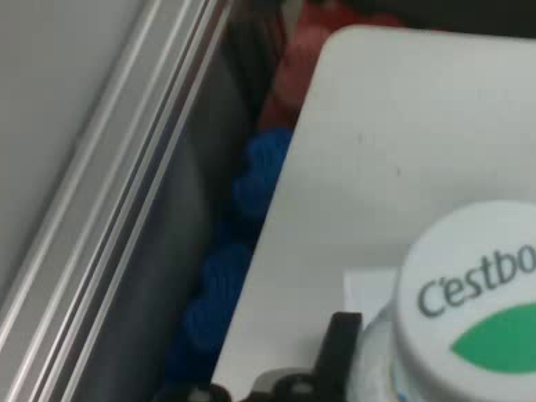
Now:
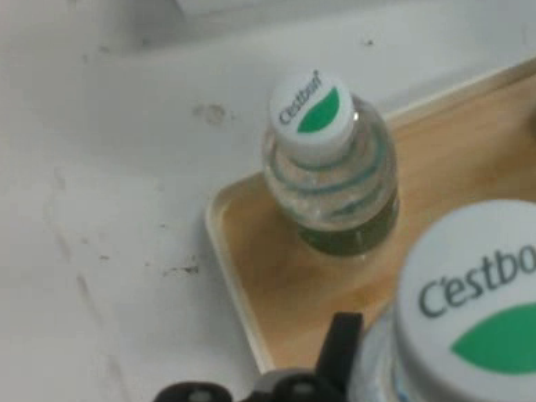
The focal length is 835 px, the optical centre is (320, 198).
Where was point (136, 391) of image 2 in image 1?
out of view
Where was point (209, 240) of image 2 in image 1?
out of view
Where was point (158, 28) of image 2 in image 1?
out of view
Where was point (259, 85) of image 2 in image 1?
out of view
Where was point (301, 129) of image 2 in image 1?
out of view
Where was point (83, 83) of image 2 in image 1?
out of view
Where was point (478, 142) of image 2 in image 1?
out of view
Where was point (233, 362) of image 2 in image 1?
out of view
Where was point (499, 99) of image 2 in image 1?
out of view
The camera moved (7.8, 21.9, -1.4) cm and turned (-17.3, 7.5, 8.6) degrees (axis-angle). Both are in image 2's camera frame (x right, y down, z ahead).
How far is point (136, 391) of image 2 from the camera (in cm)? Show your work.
Match in image 1: out of view, so can't triangulate
Depth ≈ 48.4 cm
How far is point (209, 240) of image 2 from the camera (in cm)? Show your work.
Match in image 1: out of view, so can't triangulate
Depth ≈ 49.2 cm
